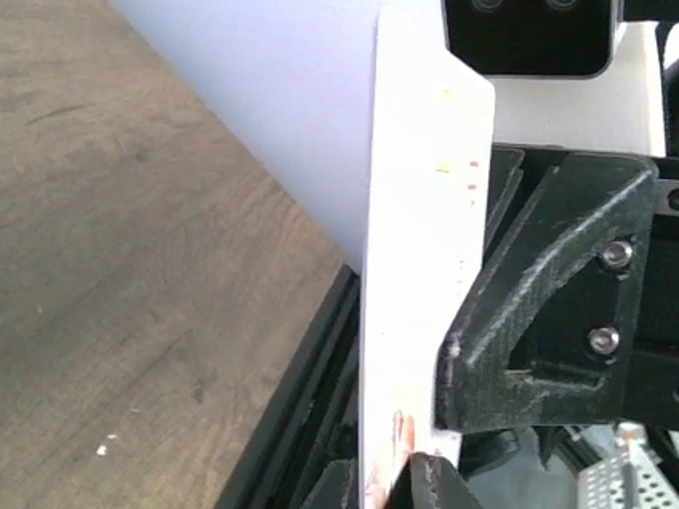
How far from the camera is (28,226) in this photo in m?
0.385

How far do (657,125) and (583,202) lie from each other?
0.055 metres

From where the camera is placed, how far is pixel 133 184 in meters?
0.485

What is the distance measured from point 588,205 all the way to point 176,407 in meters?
0.315

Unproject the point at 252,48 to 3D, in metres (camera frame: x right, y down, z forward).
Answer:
(-0.091, -0.218, 0.679)

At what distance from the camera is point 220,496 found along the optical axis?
0.364 m

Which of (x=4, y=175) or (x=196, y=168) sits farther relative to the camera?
(x=196, y=168)

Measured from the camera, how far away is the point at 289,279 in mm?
570

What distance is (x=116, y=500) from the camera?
0.316m

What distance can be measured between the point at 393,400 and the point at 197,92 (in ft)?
2.228

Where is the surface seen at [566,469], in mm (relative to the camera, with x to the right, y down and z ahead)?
(288, 273, 769)

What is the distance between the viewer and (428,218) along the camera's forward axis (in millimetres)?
86

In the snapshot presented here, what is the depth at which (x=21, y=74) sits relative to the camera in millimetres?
469

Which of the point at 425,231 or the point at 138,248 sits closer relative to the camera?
the point at 425,231

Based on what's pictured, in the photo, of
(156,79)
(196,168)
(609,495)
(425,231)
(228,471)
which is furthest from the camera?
(609,495)

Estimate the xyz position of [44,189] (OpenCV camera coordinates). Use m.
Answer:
(-0.188, -0.041, 0.415)

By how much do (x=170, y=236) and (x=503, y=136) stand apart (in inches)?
14.12

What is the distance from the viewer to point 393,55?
0.070 metres

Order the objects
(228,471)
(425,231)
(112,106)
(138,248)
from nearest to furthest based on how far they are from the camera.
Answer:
(425,231)
(228,471)
(138,248)
(112,106)

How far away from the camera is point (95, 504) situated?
307mm

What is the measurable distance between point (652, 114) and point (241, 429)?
32.7 centimetres

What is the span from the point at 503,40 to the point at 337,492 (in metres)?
0.118

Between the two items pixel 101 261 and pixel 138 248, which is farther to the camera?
pixel 138 248
